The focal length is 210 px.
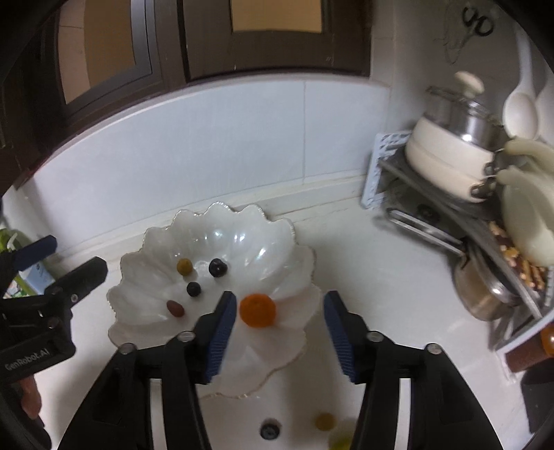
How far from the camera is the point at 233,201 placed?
0.371m

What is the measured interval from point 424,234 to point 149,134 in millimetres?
440

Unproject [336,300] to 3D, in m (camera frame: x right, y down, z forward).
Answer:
(0.028, 0.032, 0.103)

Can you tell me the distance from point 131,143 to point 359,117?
387mm

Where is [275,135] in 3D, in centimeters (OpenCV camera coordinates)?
(-0.8, -16.5, 31.5)

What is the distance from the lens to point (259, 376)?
0.173 metres

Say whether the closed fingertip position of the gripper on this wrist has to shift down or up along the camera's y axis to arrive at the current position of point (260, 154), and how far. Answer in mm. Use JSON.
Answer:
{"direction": "up", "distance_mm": 174}

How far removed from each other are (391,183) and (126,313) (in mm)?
513

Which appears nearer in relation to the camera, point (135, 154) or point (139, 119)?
point (139, 119)

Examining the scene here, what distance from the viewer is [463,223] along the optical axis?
206 millimetres

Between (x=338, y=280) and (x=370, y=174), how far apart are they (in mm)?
197

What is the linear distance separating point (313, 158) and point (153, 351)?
0.375 meters

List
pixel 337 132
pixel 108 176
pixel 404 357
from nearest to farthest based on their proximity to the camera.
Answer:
pixel 404 357 → pixel 108 176 → pixel 337 132

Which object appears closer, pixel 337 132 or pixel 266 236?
pixel 266 236

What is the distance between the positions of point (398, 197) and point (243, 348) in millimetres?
394

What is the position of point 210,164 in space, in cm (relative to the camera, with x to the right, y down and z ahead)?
(-11.2, -11.7, 31.5)

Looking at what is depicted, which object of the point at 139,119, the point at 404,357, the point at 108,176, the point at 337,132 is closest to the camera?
the point at 404,357

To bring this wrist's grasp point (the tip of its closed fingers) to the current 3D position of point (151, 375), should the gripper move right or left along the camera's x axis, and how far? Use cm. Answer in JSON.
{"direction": "left", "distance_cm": 4.9}

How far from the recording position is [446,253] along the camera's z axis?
329 millimetres

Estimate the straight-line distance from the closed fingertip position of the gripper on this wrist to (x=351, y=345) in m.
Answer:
0.065

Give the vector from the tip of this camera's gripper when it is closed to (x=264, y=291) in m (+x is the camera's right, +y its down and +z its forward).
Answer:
(-0.023, 0.037, 0.158)

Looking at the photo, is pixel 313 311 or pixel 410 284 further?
pixel 410 284

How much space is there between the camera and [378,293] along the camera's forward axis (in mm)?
287

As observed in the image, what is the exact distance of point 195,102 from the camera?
23.7 cm

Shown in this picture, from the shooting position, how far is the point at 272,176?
37.0cm

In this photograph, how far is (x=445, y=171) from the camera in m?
0.220

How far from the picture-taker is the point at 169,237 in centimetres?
31.3
